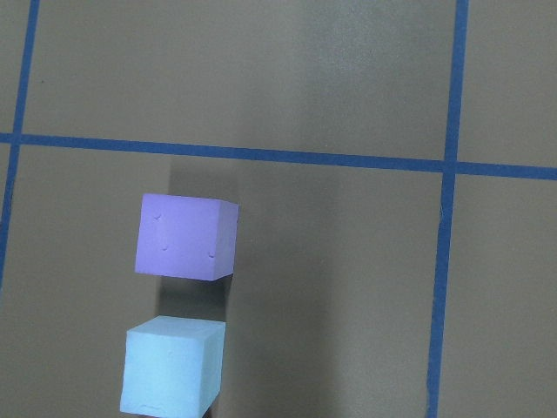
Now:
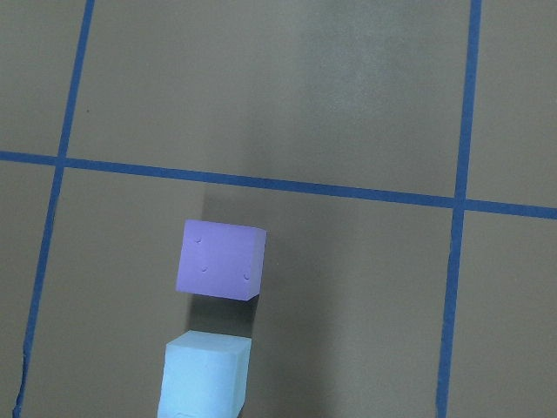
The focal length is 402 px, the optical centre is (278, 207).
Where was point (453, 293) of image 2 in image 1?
[445, 267]
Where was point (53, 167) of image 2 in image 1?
[8, 145]
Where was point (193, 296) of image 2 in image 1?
[162, 279]
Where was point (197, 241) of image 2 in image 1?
[157, 217]
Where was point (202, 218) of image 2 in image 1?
[169, 193]
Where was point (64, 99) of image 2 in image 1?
[17, 70]
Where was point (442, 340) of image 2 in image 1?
[433, 317]
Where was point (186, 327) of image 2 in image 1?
[155, 313]
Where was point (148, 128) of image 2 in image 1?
[107, 98]
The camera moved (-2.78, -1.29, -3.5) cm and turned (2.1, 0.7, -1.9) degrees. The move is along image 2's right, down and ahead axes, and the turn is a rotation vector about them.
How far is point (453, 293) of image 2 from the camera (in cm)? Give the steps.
In image 1: (445, 267)
Lens distortion: small
Without the rotation = (445, 267) rotated by (-2.1, -0.7, 1.9) degrees = (438, 287)
Shift in x = 438 - 453 = -15 px
Pixels from centre = 438 - 278 = 160 px
Depth = (focal length · move right - pixels from centre · move ahead) / shift = (402 · (-2.78) - 160 · (-3.5)) / (-15) = (-1117.56 - (-560)) / (-15) = -557.56 / (-15) = 37.2 cm
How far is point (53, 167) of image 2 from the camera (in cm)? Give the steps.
In image 1: (8, 145)
Lens distortion: small
Without the rotation = (8, 145) rotated by (-2.1, -0.7, 1.9) degrees = (4, 151)
Shift in x = 4 - 53 = -49 px
Pixels from centre = 4 - 278 = -274 px
Depth = (focal length · move right - pixels from centre · move ahead) / shift = (402 · (-2.78) - (-274) · (-3.5)) / (-49) = (-1117.56 - 959) / (-49) = -2076.56 / (-49) = 42.4 cm
